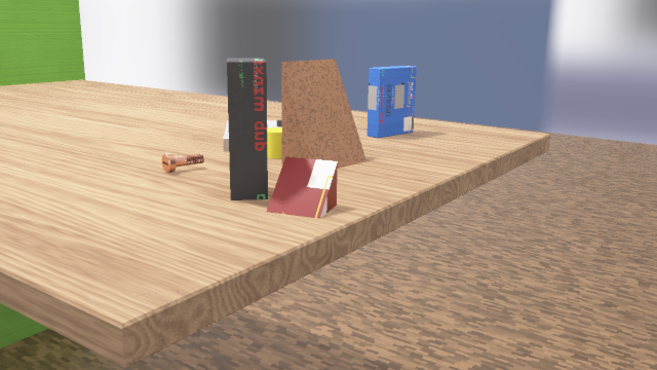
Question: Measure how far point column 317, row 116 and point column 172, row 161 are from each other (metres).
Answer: 0.181

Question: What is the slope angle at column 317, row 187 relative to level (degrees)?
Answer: 44

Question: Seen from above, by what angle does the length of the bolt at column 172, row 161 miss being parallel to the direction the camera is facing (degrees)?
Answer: 52

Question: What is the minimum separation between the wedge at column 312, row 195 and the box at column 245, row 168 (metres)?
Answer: 0.016

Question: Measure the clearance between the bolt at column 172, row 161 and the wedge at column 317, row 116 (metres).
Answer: 0.095

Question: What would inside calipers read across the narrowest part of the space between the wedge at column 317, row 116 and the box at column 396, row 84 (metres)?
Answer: 0.139

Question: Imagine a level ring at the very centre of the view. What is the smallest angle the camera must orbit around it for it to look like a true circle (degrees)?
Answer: 75

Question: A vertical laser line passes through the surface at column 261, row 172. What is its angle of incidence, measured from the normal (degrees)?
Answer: 90

